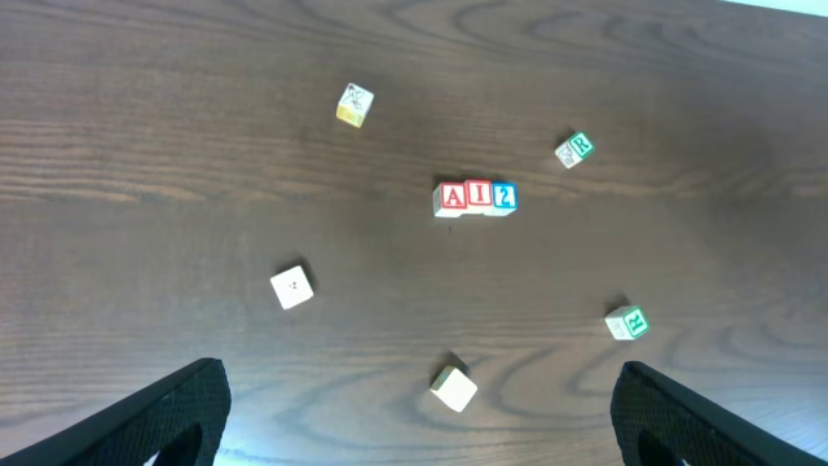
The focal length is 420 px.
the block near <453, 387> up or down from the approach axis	down
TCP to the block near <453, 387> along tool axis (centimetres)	23
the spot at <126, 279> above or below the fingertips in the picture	above
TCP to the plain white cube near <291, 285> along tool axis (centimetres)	26
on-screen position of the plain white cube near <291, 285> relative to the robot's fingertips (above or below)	above
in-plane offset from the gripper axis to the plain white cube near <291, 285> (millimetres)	118 left, then 145 down
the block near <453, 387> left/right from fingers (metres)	0.04 right
